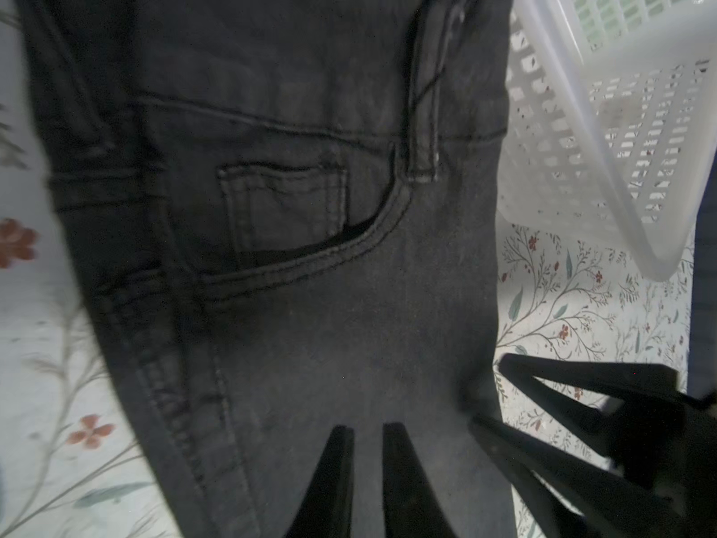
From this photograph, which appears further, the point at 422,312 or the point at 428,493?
the point at 422,312

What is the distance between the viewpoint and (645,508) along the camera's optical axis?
103 mm

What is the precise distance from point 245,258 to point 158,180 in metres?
0.038

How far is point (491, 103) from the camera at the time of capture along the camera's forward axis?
103mm

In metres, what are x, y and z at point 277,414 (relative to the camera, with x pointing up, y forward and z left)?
(-0.063, 0.141, 0.038)

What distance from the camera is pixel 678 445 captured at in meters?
0.118

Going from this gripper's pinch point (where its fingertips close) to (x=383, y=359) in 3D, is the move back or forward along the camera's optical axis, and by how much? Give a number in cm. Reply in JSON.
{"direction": "forward", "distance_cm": 5.5}

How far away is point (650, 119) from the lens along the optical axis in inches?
8.80

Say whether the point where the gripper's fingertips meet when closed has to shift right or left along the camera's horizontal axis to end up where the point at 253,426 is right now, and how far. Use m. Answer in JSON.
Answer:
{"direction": "left", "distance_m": 0.050}

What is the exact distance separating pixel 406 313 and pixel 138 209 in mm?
119

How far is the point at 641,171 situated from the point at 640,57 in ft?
0.338

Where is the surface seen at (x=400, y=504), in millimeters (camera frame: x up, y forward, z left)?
(-46, 62, -9)

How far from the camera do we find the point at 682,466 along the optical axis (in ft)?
0.366

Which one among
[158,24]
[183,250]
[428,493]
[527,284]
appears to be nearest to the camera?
[428,493]

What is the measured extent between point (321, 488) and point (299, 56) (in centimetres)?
11.7

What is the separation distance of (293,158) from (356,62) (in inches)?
1.47

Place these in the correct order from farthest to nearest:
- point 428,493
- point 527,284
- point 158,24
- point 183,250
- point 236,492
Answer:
point 527,284
point 236,492
point 183,250
point 158,24
point 428,493

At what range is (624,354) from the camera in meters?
0.390

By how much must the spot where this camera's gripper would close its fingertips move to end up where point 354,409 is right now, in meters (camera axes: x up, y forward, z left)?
(-0.017, 0.059, 0.004)

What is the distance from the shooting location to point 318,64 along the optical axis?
0.102 meters

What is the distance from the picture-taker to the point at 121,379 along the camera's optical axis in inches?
4.88

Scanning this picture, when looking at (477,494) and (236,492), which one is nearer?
(236,492)

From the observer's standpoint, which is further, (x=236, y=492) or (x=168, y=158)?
(x=236, y=492)

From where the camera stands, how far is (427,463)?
0.566ft

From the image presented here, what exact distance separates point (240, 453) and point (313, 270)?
8.6 centimetres

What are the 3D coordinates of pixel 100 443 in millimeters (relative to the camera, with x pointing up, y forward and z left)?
(-71, 133, 113)

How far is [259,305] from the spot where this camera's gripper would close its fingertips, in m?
0.065
